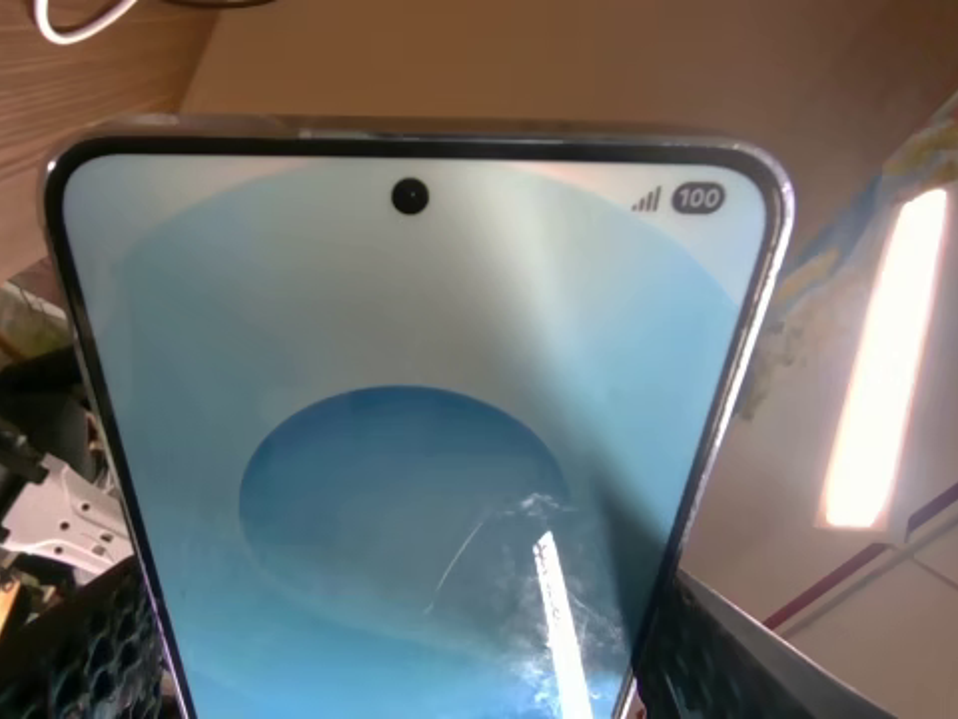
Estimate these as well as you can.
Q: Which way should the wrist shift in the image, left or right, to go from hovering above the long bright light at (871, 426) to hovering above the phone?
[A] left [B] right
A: [A]
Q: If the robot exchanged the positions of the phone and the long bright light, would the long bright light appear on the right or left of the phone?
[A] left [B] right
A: [A]
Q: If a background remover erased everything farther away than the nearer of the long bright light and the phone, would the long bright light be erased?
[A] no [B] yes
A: [B]
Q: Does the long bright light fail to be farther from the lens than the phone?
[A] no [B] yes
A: [A]
